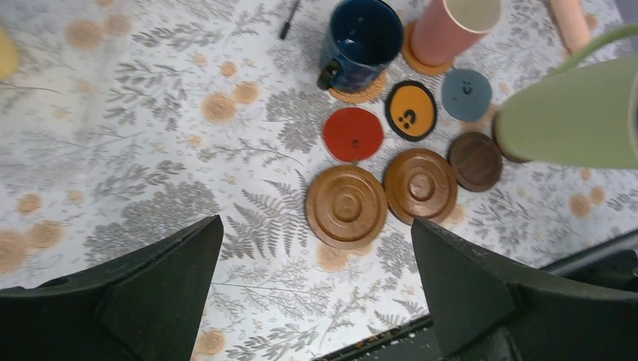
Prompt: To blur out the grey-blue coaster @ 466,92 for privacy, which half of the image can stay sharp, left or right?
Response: left

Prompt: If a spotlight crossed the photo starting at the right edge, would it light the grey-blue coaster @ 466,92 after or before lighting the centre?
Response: before

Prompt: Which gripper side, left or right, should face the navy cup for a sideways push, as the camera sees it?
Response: right

